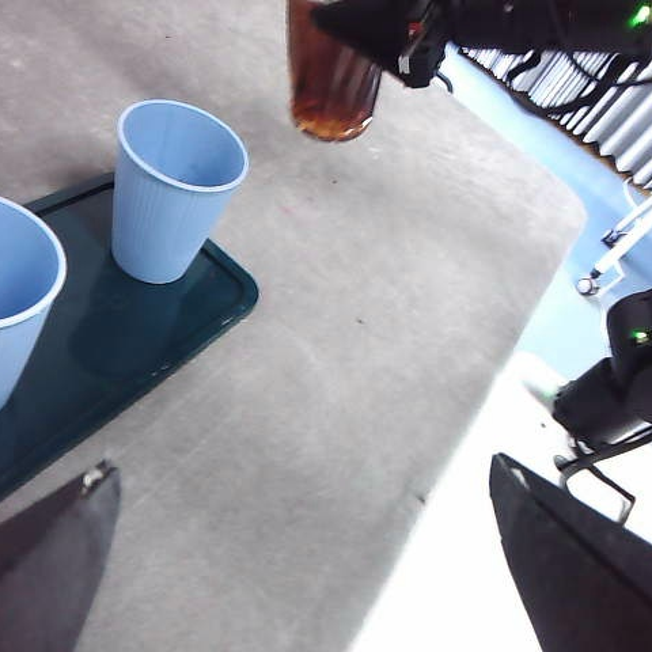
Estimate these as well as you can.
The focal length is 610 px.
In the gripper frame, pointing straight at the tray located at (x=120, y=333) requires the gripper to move down.
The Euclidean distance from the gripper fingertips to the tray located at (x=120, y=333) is 323mm.
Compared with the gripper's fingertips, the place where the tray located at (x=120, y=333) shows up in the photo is higher.
